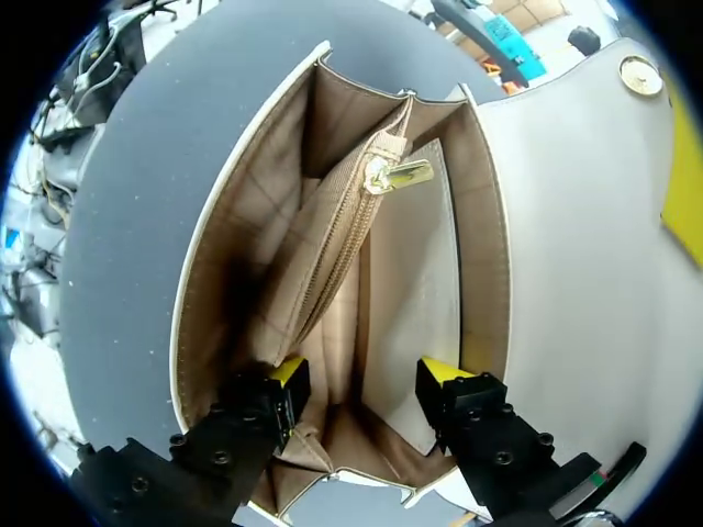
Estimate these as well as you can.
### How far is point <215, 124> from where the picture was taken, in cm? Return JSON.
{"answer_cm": 12.6}

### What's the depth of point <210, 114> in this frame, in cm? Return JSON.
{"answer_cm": 12.2}

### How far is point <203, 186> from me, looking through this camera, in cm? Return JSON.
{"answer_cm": 12.6}

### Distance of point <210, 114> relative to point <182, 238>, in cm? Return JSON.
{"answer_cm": 10.3}

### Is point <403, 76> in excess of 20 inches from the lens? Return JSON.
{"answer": false}

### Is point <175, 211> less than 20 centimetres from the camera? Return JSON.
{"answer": true}

